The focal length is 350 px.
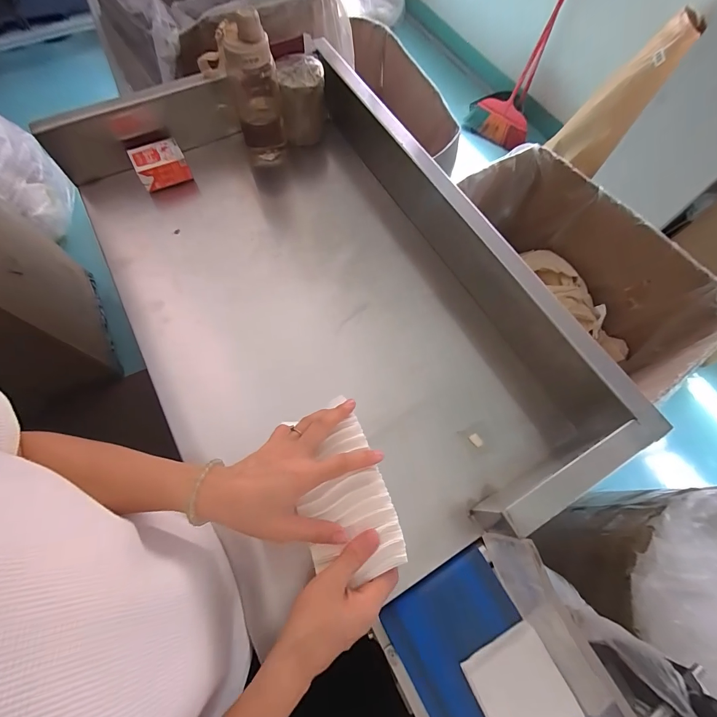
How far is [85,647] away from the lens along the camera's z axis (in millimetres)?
206

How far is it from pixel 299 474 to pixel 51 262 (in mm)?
1440

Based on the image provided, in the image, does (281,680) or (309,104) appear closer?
(281,680)

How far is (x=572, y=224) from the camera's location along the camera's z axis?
34.98 inches

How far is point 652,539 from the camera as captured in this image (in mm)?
666

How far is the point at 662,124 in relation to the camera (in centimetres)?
120.8

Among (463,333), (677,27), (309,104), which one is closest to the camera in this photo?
(463,333)

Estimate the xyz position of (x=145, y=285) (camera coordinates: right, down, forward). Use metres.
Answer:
(-0.353, -0.121, 0.581)

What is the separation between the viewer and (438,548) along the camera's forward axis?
17.47 inches

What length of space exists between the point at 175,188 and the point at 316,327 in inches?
15.97

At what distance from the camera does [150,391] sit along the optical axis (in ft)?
4.673

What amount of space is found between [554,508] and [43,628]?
0.415 metres

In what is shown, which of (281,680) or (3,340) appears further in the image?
(3,340)

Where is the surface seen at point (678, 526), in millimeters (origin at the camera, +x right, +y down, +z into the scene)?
(613, 321, 673)

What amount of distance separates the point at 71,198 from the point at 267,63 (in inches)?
67.38

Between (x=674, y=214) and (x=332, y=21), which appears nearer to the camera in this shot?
(x=332, y=21)

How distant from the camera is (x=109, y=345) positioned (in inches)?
57.92

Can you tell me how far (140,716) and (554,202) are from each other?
1104mm

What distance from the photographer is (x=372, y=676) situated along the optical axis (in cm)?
56.3

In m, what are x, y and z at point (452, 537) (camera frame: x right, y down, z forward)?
(0.121, 0.229, 0.449)

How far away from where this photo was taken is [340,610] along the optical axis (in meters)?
0.315

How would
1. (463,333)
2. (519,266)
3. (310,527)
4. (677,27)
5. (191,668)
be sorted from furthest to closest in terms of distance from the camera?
(677,27)
(463,333)
(519,266)
(310,527)
(191,668)

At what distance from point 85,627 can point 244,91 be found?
786 millimetres
